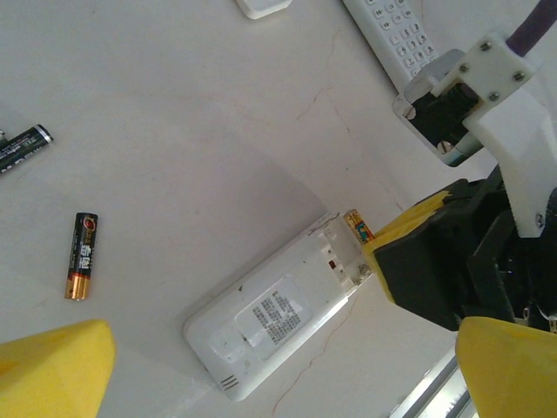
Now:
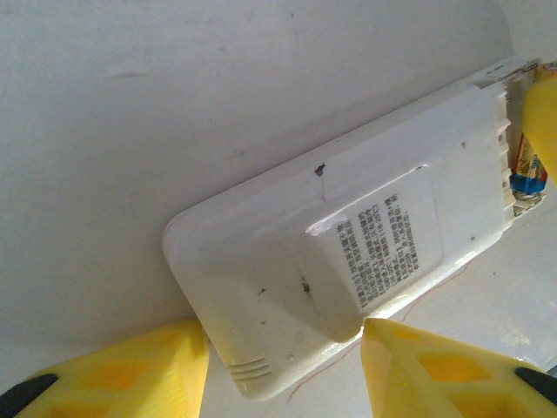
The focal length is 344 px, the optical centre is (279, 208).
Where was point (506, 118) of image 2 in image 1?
[328, 243]
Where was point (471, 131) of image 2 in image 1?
[307, 255]
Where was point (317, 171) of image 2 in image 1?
[239, 289]
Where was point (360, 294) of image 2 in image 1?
[273, 338]
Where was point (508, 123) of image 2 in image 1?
[326, 245]
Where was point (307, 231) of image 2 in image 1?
[239, 314]
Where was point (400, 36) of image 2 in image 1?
[269, 221]
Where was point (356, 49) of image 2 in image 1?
[250, 233]
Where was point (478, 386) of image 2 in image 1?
on the gripper
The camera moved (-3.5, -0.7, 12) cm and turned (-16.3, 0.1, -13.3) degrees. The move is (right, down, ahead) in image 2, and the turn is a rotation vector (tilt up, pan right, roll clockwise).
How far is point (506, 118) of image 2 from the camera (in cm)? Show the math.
Same point in image 1: (328, 243)
Lens distortion: small
Corrected for the turn = (328, 243) rotated by (16.3, -0.1, 13.3) degrees = (330, 156)
Parallax in x = 330 - 506 = -176 px
Pixels from centre = 330 - 279 = 51 px
Depth = (focal length * move right - pixels from centre * move ahead) / parallax = (344 * (-3.5) - 51 * 12) / (-176) = (-1204 - 612) / (-176) = -1816 / (-176) = 10.3 cm
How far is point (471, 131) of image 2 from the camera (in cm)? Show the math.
Same point in image 1: (307, 255)
Lens distortion: small
Corrected for the turn = (307, 255) rotated by (16.3, -0.1, 13.3) degrees = (306, 163)
Parallax in x = 306 - 471 = -165 px
Pixels from centre = 306 - 279 = 27 px
Depth = (focal length * move right - pixels from centre * move ahead) / parallax = (344 * (-3.5) - 27 * 12) / (-165) = (-1204 - 324) / (-165) = -1528 / (-165) = 9.3 cm
